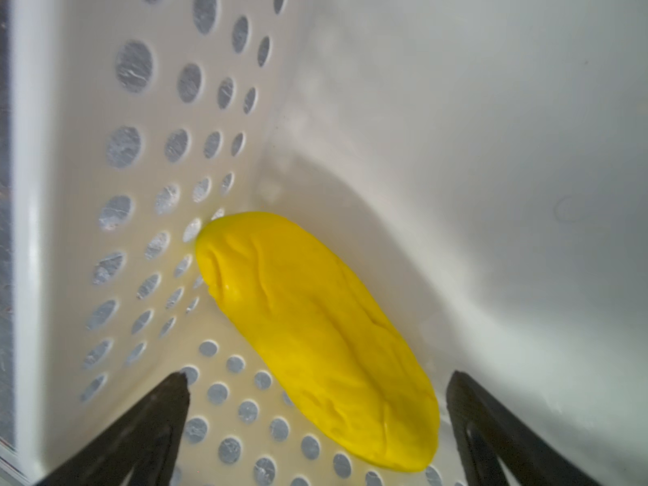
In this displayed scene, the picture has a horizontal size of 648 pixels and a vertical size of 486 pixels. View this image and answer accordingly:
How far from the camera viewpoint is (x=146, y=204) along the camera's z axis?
7.1 cm

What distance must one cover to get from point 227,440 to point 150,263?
7.9cm

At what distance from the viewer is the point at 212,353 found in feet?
0.421

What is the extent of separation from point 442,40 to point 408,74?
0.54 inches

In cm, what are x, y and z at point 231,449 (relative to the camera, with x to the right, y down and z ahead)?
(-3.9, 8.0, 11.4)

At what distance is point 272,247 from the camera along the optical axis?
4.26 inches

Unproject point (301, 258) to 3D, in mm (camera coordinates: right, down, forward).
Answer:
(-10, 6, 112)

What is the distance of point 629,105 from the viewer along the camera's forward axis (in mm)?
88

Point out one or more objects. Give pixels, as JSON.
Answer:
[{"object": "white perforated basket", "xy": [33, 210]}]

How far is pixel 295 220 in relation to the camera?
124 mm

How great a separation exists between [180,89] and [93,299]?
2.17 inches

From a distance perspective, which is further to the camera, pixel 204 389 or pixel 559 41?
pixel 204 389

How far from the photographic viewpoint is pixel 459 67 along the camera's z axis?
0.094m

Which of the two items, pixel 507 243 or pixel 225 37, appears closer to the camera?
pixel 225 37

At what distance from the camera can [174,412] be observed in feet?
0.293

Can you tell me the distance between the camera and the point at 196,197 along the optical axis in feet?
0.292

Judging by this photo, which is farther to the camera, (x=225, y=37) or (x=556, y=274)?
(x=556, y=274)

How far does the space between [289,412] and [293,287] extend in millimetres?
62
